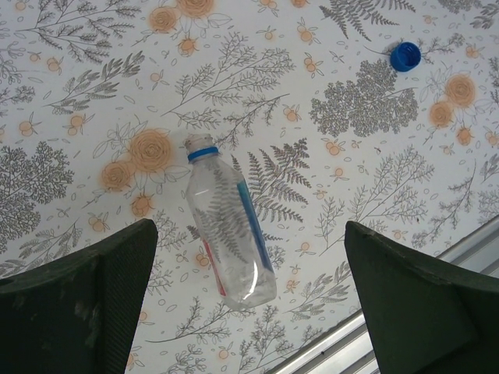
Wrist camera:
To place the blue cap seen at 406,56 at the blue label, the robot would have to move it horizontally to the left in the image.
The side of the image the bottle must move toward to reach the blue cap seen at 406,56 is the right.
The answer for where the blue label is vertically in the image relative to the blue cap seen at 406,56 is down.
The vertical direction in the picture that takes the blue cap seen at 406,56 to the bottle is down.
